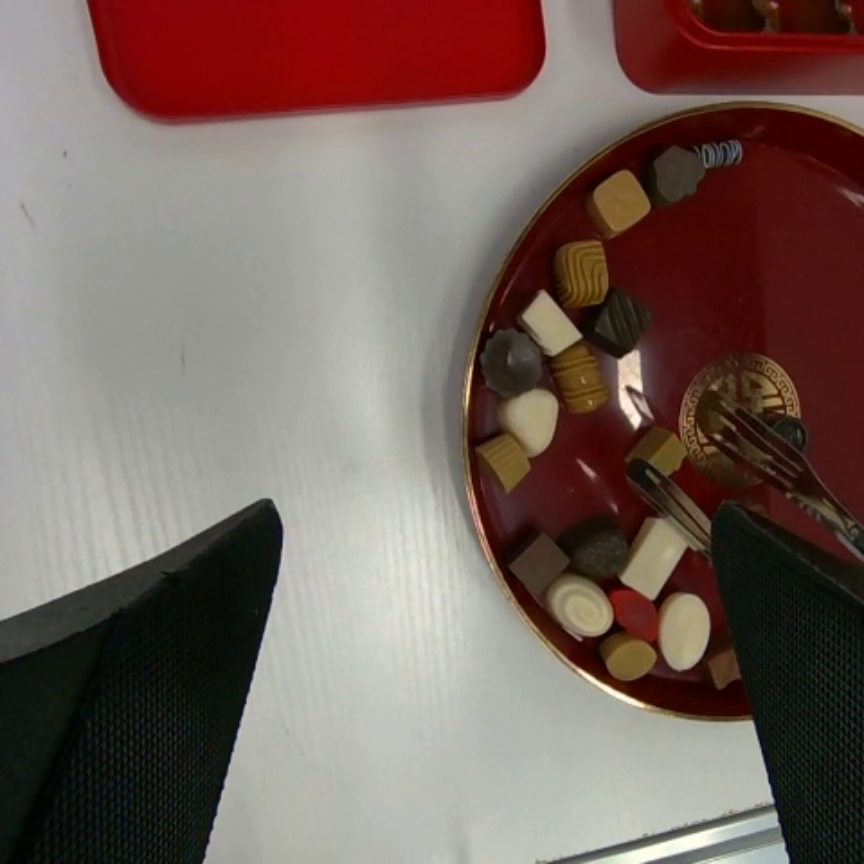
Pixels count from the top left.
Q: I'm curious how wide the chocolate near (x=614, y=324) is. Reply in plain English.
A: Roughly 2.5 cm.
Q: How far is the gold emblem near (x=747, y=378) located from the red lid near (x=179, y=58)? Reply in plain English.
A: Roughly 29.7 cm in a straight line.
Q: what's the real distance the chocolate near (x=614, y=324) to the red box near (x=666, y=53)
Reply in plain English.
A: About 11.9 cm, straight-line.
Q: What's the range from the camera to the chocolate near (x=614, y=324)? Reply in plain English.
A: That's 32.8 cm.
